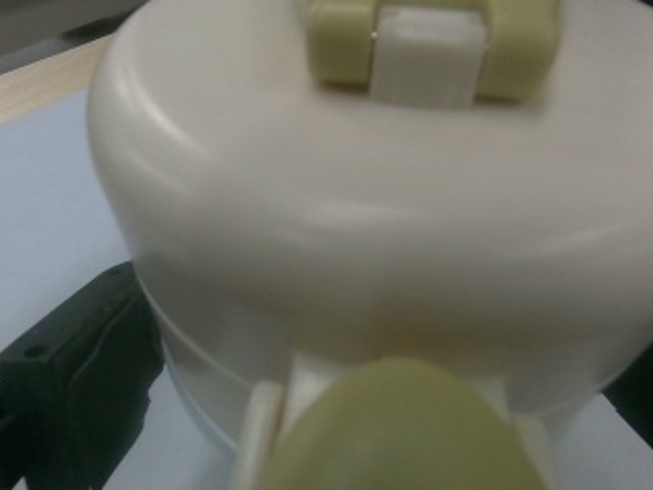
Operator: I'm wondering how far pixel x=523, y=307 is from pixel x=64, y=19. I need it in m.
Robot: 1.686 metres.
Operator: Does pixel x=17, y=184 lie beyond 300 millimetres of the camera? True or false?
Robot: False.
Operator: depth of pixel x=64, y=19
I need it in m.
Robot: 1.338 metres.
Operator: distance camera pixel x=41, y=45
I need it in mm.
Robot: 1329 millimetres.
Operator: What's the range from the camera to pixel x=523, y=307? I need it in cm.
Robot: 3.2 centimetres.
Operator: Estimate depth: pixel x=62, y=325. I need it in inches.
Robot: 2.6 inches.
